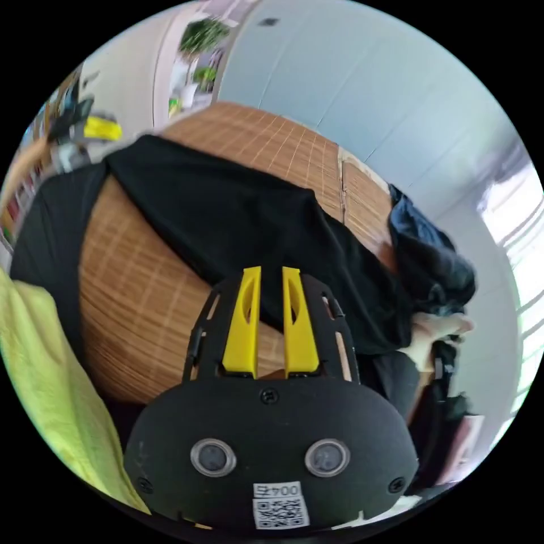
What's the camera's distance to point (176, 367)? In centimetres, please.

25.7 centimetres

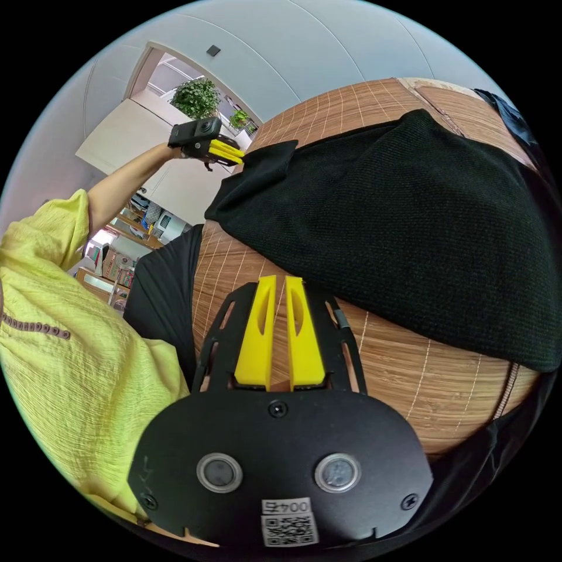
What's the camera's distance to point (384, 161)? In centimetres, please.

20.5 centimetres

